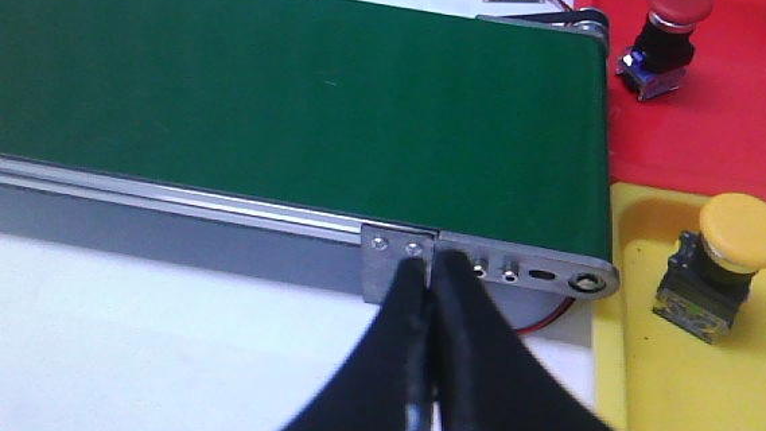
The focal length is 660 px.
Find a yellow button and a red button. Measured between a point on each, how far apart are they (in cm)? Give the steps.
Yellow button: at (743, 229), depth ≈ 29.0 cm
Red button: at (680, 0), depth ≈ 39.3 cm
Difference in the image plane ≈ 11.9 cm
Depth difference = 39.3 − 29.0 = 10.3 cm
Straight-line distance = √(difference in the image plane² + depth difference²) = √(11.9² + 10.3²) = 15.7 cm
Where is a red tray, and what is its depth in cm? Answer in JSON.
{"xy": [761, 121], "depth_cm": 43.7}
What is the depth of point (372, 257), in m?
0.306
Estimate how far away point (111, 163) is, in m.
0.302
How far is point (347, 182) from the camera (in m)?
0.304
